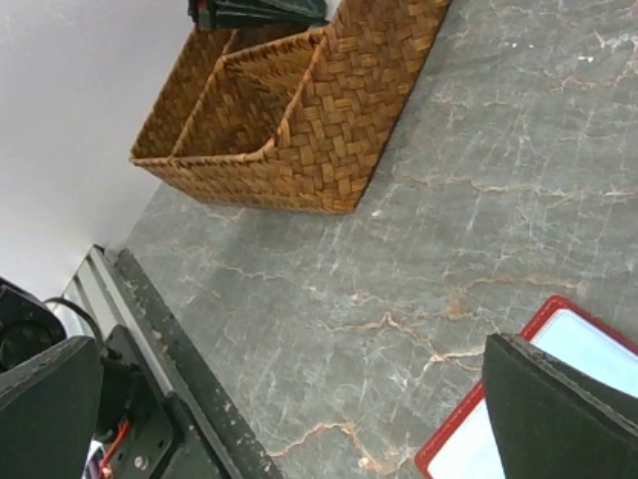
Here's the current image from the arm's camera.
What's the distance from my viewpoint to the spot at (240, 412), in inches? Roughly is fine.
About 17 in
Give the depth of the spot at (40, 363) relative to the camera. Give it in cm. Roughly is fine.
About 12 cm
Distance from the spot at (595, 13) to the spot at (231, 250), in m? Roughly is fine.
About 0.31 m
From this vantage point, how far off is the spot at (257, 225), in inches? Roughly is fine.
About 21 in
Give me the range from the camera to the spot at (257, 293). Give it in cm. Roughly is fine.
About 49 cm
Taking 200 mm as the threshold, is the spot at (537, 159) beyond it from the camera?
Yep
